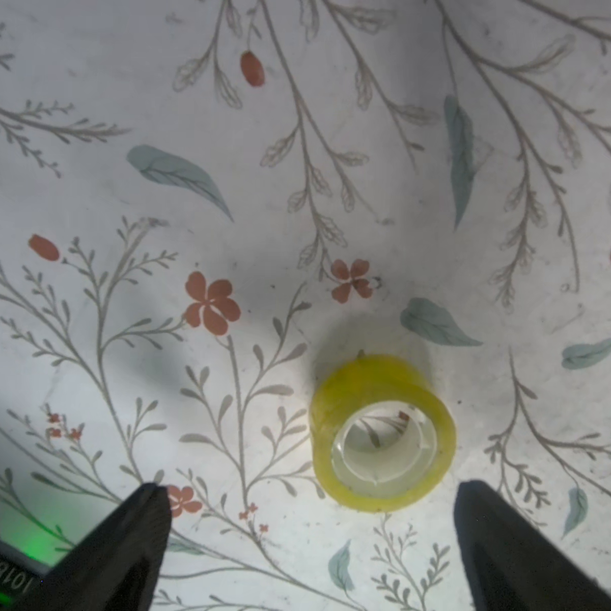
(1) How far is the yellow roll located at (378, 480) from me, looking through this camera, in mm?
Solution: 118 mm
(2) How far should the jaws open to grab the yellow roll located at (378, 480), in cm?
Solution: 5 cm
